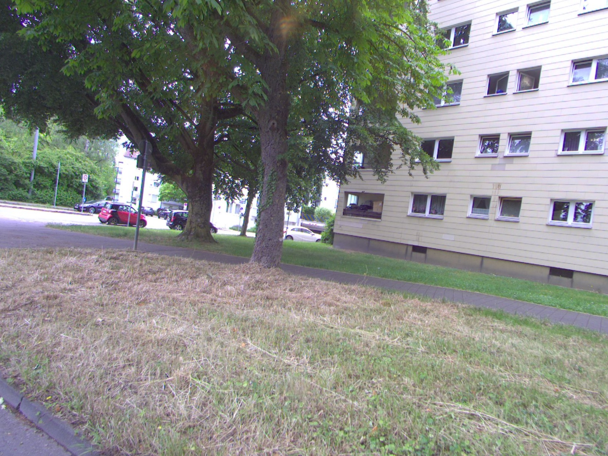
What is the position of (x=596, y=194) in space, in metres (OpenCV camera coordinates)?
(10.70, -1.18, 13.10)

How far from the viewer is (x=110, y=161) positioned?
47.4 metres

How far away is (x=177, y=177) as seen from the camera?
50.1 ft

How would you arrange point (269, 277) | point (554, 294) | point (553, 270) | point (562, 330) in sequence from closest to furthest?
point (562, 330) < point (269, 277) < point (554, 294) < point (553, 270)

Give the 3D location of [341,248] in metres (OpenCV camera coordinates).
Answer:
(2.20, 1.15, 21.85)

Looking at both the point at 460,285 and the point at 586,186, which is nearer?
the point at 460,285

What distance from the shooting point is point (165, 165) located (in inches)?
586

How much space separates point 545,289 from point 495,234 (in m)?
3.80

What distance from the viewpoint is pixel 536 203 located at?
47.6 feet

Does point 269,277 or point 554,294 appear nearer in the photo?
point 269,277

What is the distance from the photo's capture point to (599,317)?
25.4 feet

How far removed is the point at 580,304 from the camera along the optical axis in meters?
8.85

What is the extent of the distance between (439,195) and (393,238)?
3166 millimetres

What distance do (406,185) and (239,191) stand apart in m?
9.23

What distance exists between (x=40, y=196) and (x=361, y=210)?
3334 centimetres

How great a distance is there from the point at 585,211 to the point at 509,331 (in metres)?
14.7

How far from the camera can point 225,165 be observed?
22630 millimetres

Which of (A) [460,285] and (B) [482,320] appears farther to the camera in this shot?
(A) [460,285]

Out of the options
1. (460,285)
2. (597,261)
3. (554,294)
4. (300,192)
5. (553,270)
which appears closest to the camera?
(460,285)

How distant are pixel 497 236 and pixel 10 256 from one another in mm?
15919

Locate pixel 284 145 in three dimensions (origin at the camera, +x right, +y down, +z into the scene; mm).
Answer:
(-378, -1597, 7645)

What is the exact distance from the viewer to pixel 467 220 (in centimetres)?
1649

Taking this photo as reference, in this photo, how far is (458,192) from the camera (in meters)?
16.9
